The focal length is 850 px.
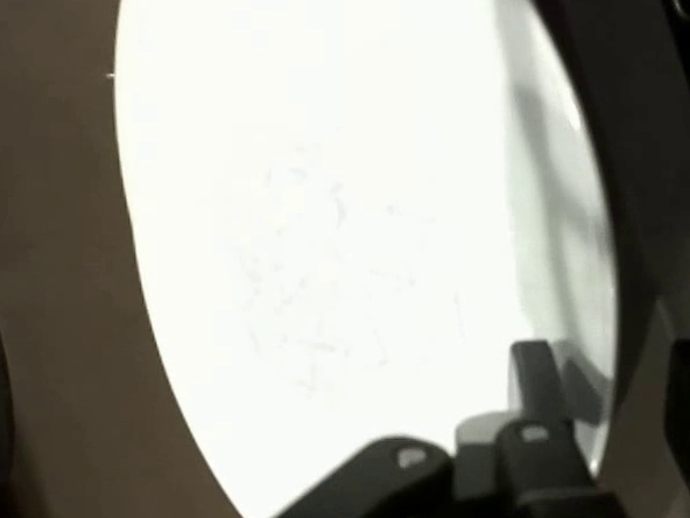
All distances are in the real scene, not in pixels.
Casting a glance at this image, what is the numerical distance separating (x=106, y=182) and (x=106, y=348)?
3.42 inches

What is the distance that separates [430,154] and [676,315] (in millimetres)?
70

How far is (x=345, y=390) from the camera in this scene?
252 millimetres

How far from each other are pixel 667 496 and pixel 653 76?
0.100 metres

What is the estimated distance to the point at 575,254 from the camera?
0.180m

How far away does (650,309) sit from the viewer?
0.608 feet

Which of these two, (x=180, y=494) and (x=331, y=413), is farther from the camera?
(x=180, y=494)

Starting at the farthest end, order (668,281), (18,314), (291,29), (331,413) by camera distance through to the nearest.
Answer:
(18,314)
(331,413)
(291,29)
(668,281)

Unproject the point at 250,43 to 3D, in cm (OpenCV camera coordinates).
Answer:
(-2.5, -5.9, 24.8)

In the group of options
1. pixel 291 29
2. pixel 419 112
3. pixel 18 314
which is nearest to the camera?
pixel 419 112

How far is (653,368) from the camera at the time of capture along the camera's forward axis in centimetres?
18.7

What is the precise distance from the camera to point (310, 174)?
24.6cm

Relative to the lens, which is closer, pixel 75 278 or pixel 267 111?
pixel 267 111

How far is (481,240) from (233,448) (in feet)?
0.408

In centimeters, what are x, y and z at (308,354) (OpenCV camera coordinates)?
(-1.1, 2.9, 26.2)

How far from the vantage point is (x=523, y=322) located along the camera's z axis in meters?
0.195

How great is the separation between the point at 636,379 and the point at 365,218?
84 millimetres

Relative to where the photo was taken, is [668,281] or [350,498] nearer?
[350,498]

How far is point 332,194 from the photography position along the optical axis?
24.1 cm

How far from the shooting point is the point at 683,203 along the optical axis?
7.71 inches

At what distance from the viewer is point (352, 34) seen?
218mm

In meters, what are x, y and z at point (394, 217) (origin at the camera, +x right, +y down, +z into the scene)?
(0.013, -0.011, 0.225)

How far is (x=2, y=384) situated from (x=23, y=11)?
238mm
